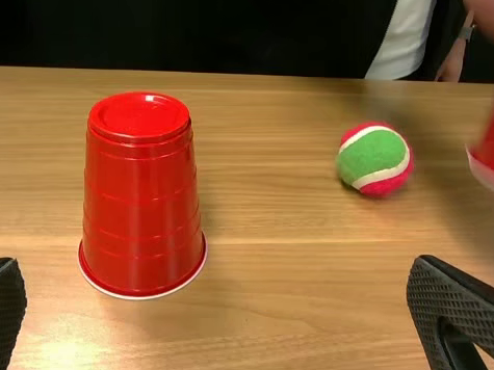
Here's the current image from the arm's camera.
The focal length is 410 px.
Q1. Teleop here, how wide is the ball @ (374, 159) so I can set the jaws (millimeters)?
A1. Approx. 64 millimeters.

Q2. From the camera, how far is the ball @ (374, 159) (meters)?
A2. Approx. 0.350 meters.

